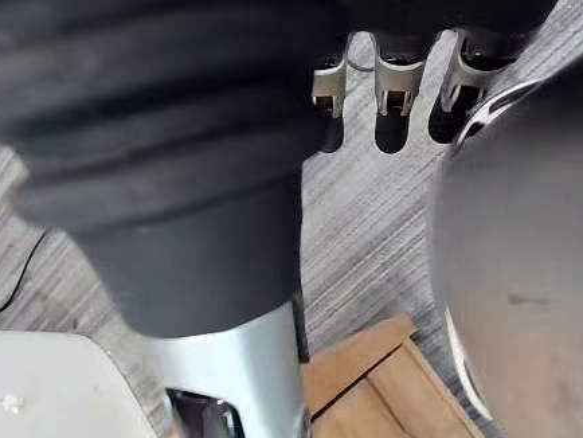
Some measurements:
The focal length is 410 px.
Tell me how far into the scene pixel (165,121) sits, measured from the camera. A rough figure will do.
5 cm
Let me know the depth of pixel (27,319). A rough figure will do.
107 cm
Identify whichever of pixel (106,323) and pixel (235,216) lies farther from the camera.
pixel (106,323)
Give the 3D distance separating pixel (235,216) and pixel (490,332). A rough figure will do.
4 cm
the depth at pixel (543,139)? A rough figure will do.
8 cm
So how far away from us is pixel (512,403) in this picture? A rough figure will do.
6 cm
How far back from the lens is pixel (490,332)? A rough figure will do.
6 cm
what's the real distance pixel (543,139) to pixel (106,323)
A rough figure will do.
100 cm
